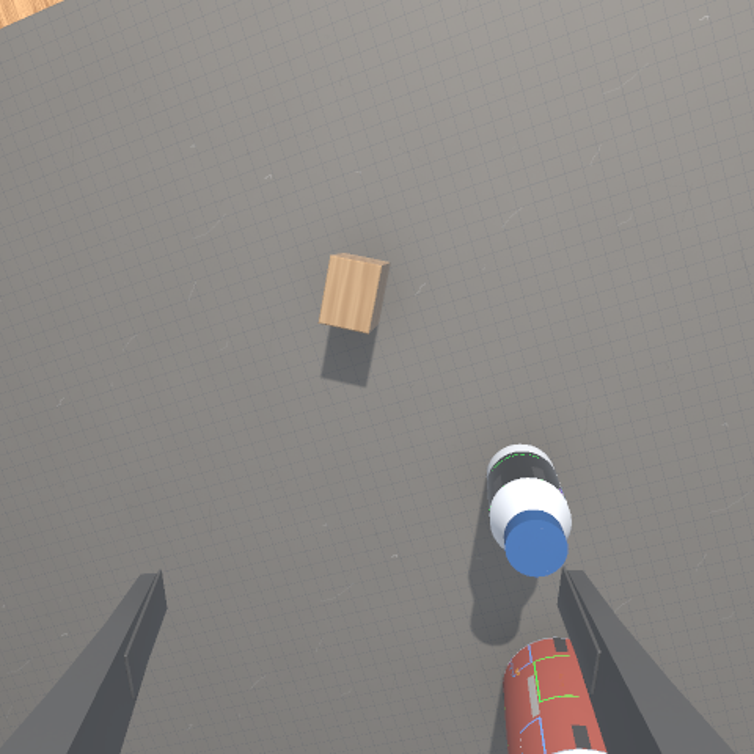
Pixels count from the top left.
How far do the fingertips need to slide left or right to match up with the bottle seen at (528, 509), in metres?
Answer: 0.085 m to the right or so.
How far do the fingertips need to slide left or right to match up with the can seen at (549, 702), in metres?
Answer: 0.107 m to the right or so.
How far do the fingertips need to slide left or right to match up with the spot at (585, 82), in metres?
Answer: 0.126 m to the right or so.
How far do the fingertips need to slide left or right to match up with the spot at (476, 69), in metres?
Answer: 0.067 m to the right or so.
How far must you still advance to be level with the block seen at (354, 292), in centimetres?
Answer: Approx. 24.3 cm.
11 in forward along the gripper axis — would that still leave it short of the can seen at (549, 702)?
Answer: No
